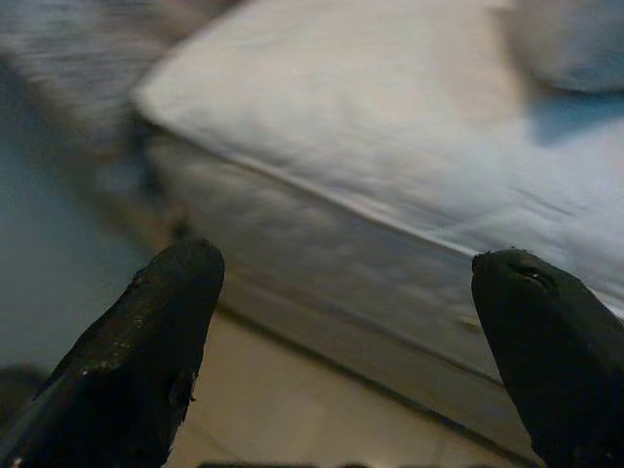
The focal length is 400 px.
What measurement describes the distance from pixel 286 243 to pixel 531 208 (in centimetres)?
31.4

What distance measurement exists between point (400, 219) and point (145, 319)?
0.35m

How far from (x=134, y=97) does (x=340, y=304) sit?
0.40 metres

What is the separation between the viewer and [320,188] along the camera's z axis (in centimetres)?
43.8

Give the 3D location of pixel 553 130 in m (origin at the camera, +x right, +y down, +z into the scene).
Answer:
(0.203, -0.088, 0.336)

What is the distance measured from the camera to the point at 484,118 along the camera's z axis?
0.36 meters

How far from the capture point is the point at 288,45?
49.4cm

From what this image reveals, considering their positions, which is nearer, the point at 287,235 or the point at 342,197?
the point at 342,197

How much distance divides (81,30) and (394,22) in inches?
14.57

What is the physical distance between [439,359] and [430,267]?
195 mm

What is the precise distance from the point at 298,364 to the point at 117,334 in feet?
2.67

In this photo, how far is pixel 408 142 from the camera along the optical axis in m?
0.39

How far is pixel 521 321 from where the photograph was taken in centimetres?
8.1

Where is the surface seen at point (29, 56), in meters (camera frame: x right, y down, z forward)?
(-0.321, -0.199, 0.442)

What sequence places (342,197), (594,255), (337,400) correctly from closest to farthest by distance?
(594,255), (342,197), (337,400)

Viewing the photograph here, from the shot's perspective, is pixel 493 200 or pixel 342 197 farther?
pixel 342 197

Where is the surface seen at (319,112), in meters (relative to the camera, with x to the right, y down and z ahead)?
(0.004, -0.130, 0.429)

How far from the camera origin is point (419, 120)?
15.23 inches

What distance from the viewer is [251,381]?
82.3 centimetres

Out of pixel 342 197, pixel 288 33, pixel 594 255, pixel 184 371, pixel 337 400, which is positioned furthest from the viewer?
pixel 337 400

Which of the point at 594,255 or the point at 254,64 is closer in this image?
the point at 594,255

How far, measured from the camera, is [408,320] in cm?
51.1

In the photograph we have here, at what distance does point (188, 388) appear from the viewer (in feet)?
0.25
